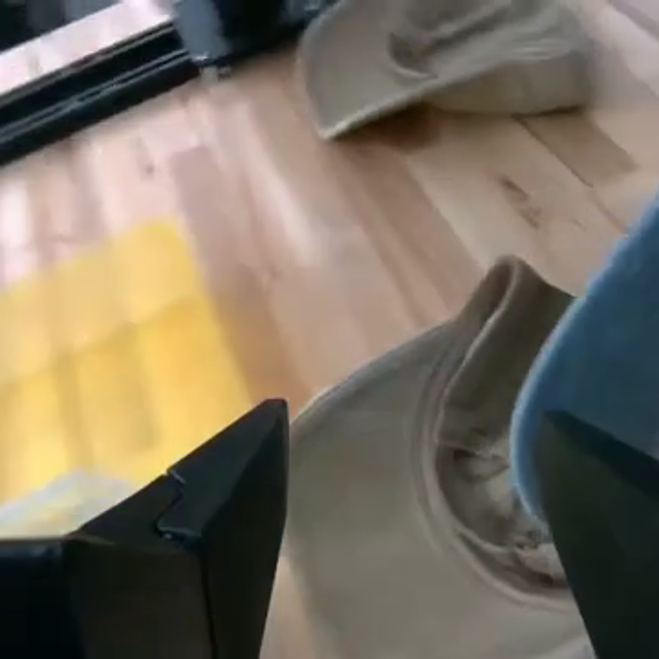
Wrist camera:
- What's the depth to the hat at x=489, y=55?
- 44.9cm
- Is the hat at x=489, y=55 left or right of the robot hand?
- Right
